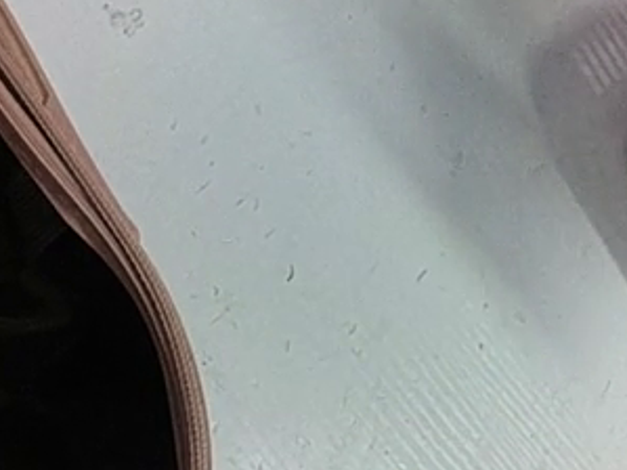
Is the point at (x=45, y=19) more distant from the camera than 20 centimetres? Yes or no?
yes

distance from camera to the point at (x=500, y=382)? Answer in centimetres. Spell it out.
thirty-two centimetres

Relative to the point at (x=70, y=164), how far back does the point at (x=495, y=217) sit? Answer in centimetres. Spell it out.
seventeen centimetres

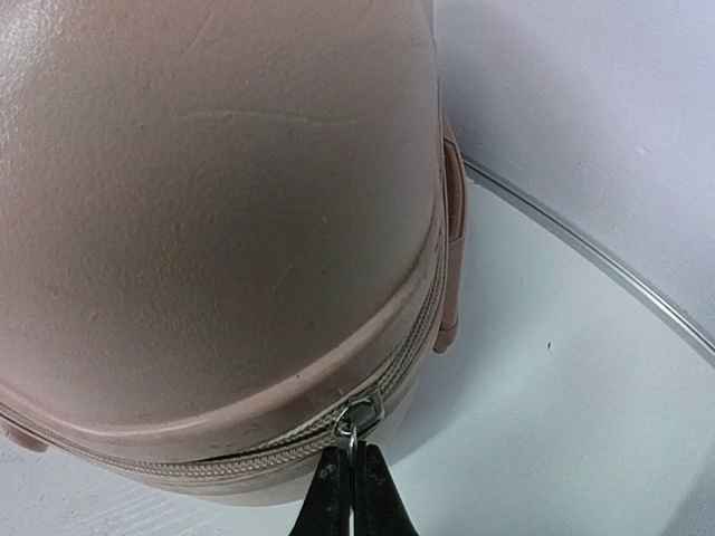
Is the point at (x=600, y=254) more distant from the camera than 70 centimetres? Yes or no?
no

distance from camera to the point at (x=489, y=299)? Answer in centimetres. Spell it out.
twenty-six centimetres

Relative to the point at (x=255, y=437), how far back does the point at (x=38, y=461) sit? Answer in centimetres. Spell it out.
ten centimetres

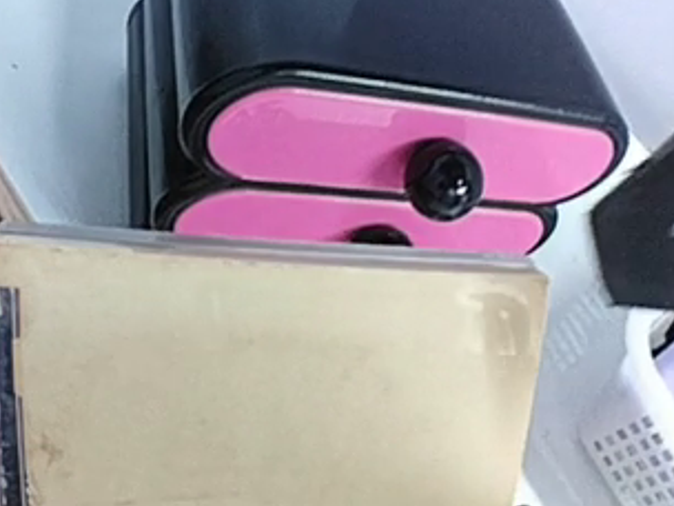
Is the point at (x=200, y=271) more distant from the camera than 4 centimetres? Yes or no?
yes

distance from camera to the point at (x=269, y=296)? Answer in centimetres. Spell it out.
eight centimetres

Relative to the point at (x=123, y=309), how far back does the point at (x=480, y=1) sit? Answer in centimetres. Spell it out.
twenty-two centimetres

